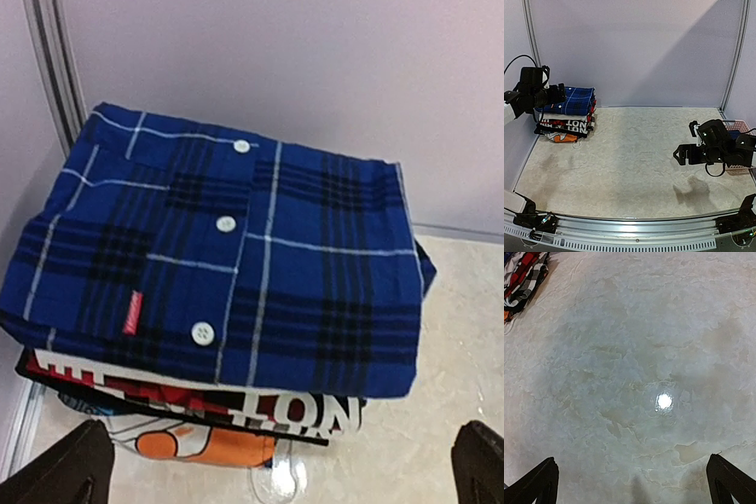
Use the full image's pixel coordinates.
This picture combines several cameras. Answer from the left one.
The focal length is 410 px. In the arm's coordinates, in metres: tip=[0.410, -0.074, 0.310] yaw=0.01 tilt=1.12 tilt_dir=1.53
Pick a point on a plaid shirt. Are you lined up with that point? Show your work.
Plaid shirt: at (237, 264)
Going straight down, the gripper lands at: (246, 503)
Offset right in the picture ≈ -0.018 m
Offset up in the picture ≈ 0.132 m
Picture right, in the arm's axes = (cos(yaw), sin(yaw)) = (cos(0.01), sin(0.01)) = (1.000, 0.010)
Picture up, in the arm's axes = (-sin(yaw), cos(yaw)) = (-0.010, 1.000)
Move = offset right × picture right + offset up × picture up = -0.018 × (1.000, 0.010) + 0.132 × (-0.010, 1.000) = (-0.019, 0.132) m
Target = tip + move = (0.410, -0.074) + (-0.019, 0.132) = (0.391, 0.058) m
Distance to move = √((-0.019)² + 0.132²) = 0.133 m
Lined up (within 0.02 m)? 0.133 ≥ 0.02, so no
